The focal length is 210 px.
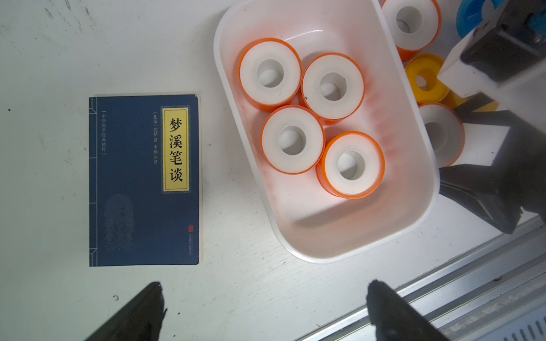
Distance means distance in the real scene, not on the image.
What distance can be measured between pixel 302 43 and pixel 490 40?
181 mm

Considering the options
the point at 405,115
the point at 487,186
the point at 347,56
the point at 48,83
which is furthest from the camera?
the point at 48,83

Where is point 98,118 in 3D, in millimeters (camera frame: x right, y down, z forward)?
(-204, -57, 249)

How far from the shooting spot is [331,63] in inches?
9.37

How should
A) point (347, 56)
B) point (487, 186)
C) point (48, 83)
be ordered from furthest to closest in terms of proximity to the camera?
point (48, 83) → point (347, 56) → point (487, 186)

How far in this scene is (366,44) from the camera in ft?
0.740

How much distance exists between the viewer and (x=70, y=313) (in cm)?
24.8

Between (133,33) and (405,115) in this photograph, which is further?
(133,33)

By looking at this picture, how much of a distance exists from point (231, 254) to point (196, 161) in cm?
11.1

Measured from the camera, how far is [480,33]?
13.5 cm

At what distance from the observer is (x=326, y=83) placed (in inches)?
9.94

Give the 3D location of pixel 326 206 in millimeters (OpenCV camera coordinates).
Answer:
(64, 41, 258)

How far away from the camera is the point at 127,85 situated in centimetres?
26.0

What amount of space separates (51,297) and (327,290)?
1.071 ft

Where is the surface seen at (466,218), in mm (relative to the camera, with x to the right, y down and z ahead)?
(239, 56, 263)

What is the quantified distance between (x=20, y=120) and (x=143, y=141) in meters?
0.155

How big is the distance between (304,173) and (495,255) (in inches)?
10.03

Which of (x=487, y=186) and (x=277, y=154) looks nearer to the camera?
(x=487, y=186)

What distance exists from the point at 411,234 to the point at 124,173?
1.145ft

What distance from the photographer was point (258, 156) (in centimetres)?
25.6

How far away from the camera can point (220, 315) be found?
0.252m

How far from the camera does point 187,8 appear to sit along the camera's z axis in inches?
10.45

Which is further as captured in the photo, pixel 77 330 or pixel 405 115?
pixel 77 330
